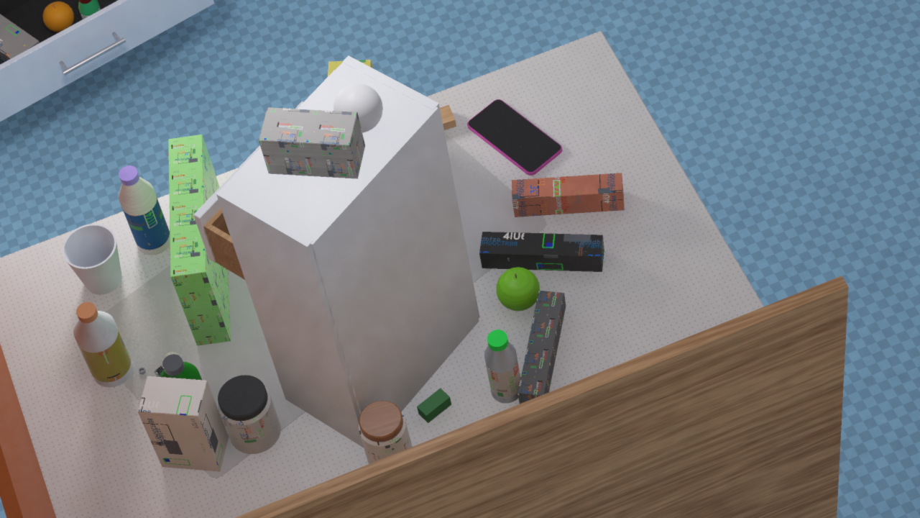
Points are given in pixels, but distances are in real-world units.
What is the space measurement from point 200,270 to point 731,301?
0.809 metres

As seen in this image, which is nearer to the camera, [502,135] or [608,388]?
[608,388]

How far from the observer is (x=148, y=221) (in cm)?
350.6

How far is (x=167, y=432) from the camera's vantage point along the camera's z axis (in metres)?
3.249

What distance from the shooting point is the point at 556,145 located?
141.74 inches

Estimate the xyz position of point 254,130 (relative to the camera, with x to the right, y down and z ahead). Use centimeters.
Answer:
(-43.8, -27.4, 473.3)

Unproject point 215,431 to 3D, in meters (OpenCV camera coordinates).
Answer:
(-0.362, 0.255, 3.289)

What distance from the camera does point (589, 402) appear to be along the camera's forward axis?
2.939 m

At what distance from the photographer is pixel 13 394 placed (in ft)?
11.115

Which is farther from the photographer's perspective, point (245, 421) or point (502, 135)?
point (502, 135)

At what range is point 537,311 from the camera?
338.1cm

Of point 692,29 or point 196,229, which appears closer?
point 196,229

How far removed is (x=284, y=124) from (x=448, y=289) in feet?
1.575

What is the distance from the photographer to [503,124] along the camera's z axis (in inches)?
143.22

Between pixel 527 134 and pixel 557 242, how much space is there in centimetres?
25.1

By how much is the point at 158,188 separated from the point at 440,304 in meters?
1.524

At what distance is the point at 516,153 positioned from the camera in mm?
3600
